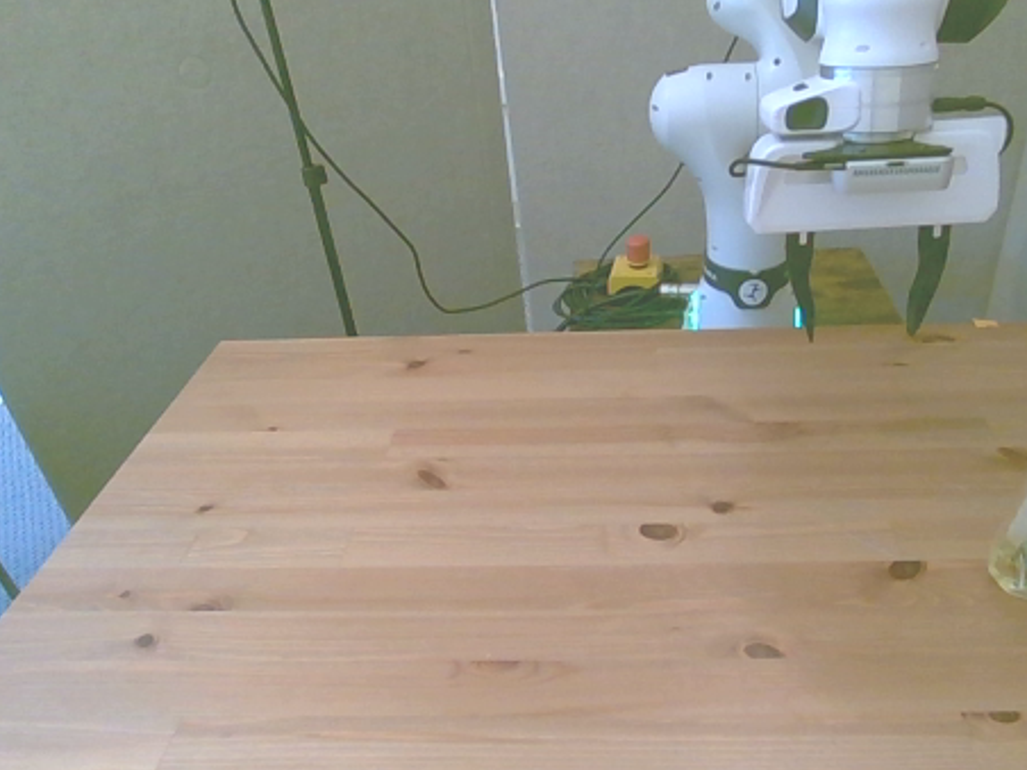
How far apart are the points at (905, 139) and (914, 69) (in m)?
0.055
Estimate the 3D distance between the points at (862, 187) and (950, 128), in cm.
7.6
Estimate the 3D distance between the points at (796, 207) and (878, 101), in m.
0.099
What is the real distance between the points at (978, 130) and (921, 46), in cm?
8.5
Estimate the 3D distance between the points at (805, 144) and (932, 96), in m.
0.096
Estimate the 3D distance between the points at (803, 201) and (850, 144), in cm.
5.4
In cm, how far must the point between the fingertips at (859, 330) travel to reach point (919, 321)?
4.8
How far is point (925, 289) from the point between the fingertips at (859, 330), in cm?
6.3
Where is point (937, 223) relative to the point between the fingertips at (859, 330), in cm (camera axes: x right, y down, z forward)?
4.7, -8.1, -5.3
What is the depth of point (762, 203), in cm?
70.3
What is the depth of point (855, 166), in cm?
69.3
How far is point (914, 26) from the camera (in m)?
0.628
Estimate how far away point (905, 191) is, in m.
0.699
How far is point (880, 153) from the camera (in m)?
0.673
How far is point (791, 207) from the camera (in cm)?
70.6
